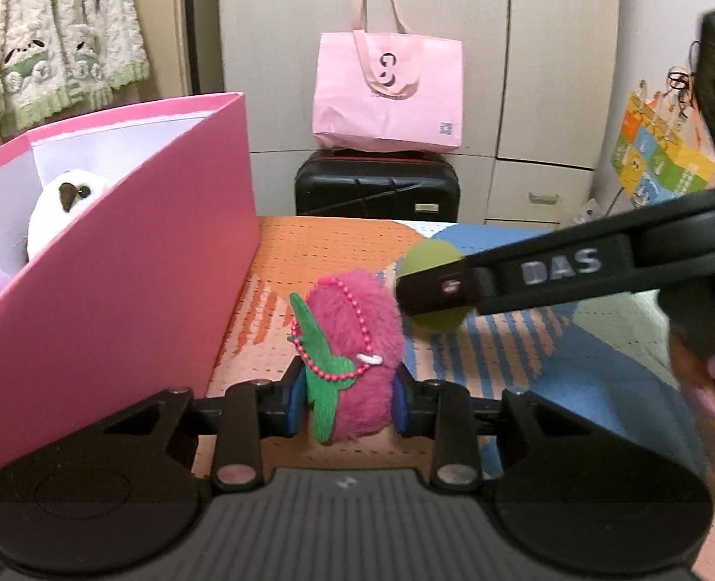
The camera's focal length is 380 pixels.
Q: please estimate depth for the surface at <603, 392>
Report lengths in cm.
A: It's 16.6 centimetres away.
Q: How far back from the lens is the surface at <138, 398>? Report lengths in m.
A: 0.102 metres.
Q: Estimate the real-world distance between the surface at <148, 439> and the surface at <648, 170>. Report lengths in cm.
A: About 86.1 centimetres apart.
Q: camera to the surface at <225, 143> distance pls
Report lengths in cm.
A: That's 17.7 centimetres.
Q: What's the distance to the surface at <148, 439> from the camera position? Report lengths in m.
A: Its depth is about 0.066 metres.
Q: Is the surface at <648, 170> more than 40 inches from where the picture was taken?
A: No.
